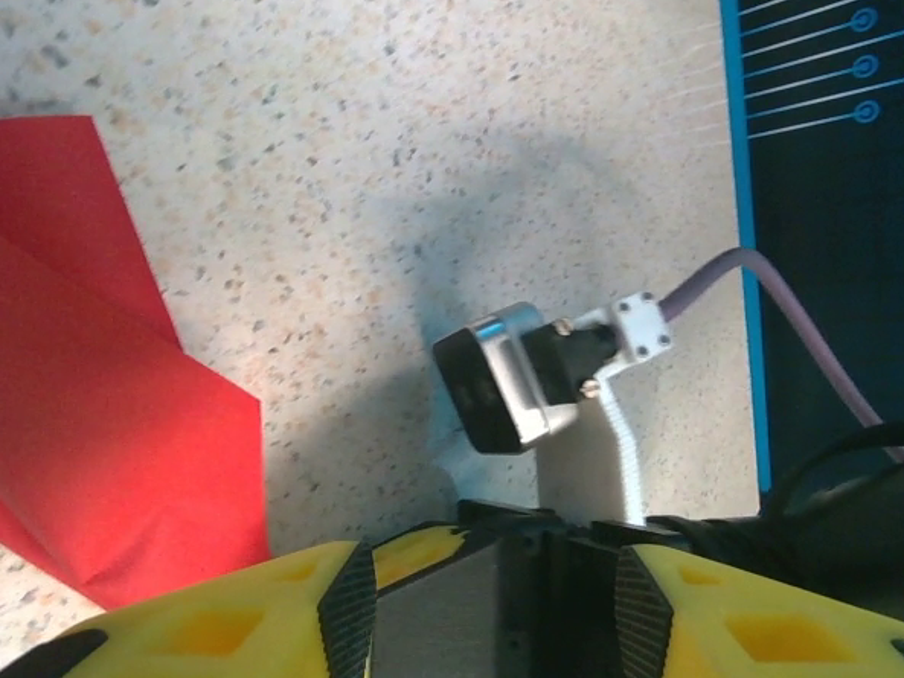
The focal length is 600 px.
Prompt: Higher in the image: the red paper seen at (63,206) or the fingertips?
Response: the red paper seen at (63,206)

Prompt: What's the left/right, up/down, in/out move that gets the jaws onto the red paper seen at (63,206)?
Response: 9.3 centimetres left; 4.4 centimetres up; 5.7 centimetres forward

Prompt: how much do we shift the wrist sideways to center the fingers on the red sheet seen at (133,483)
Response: 8.2 centimetres left

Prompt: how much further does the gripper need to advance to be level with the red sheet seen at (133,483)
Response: 3.7 centimetres

